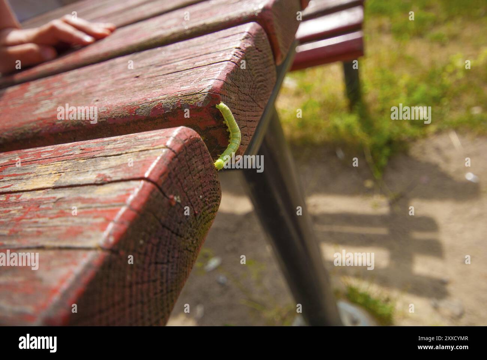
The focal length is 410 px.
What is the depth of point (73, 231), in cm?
36.6
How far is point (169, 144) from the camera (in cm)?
39.6
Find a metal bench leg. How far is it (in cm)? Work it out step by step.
Position in the image: (292, 228)
Edge pixels: (274, 108), (321, 324)
Span in pixels = √((321 − 274)² + (324 − 108)²) = 221 px
True span ≈ 45.0 cm
Distance = focal length × true span / span in pixels = 410 × 45.0 / 221 = 83.5 cm
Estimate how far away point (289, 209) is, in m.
0.809
